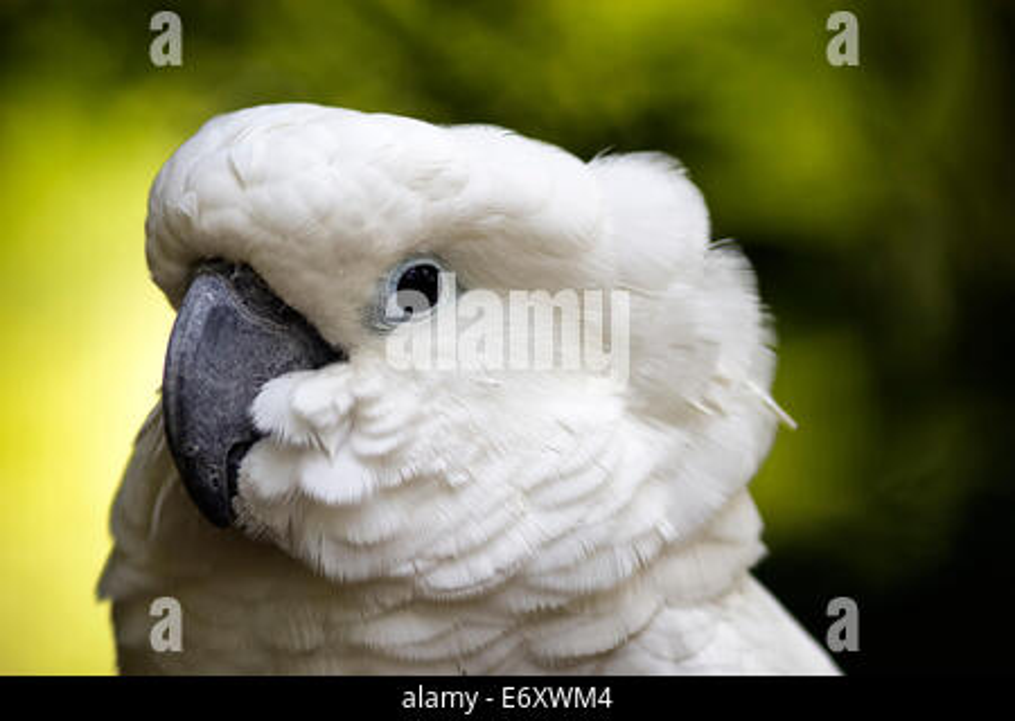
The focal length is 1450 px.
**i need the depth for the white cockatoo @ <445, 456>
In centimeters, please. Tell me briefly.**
Its depth is about 26.9 centimeters.

